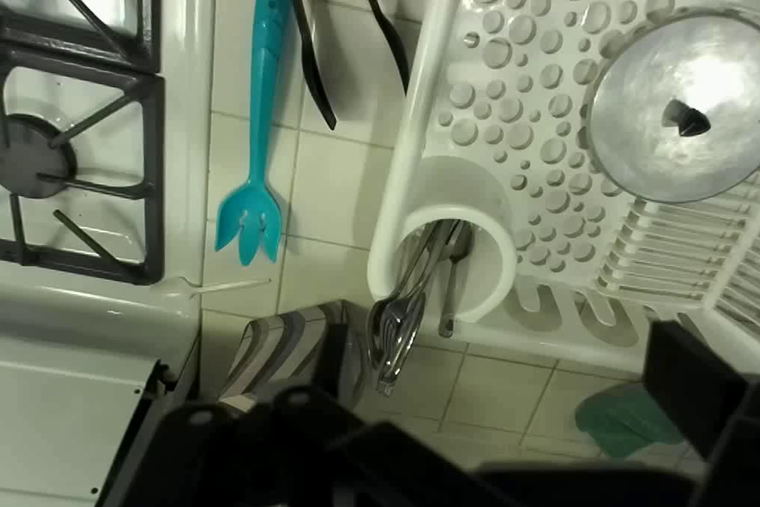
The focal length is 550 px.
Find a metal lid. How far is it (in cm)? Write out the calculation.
Position in the image: (690, 107)
Endpoints: (642, 36), (739, 181)
Apparent size = √((739 − 642)² + (181 − 36)²) = 174 px
Real size ≈ 15.0 cm
Depth = focal length × real size ÷ apparent size = 550 × 15.0 ÷ 174 = 47.4 cm
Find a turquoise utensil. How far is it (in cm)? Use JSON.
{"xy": [250, 215], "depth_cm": 54.6}
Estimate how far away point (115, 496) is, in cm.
42.8
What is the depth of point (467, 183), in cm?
48.5
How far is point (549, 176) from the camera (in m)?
0.538
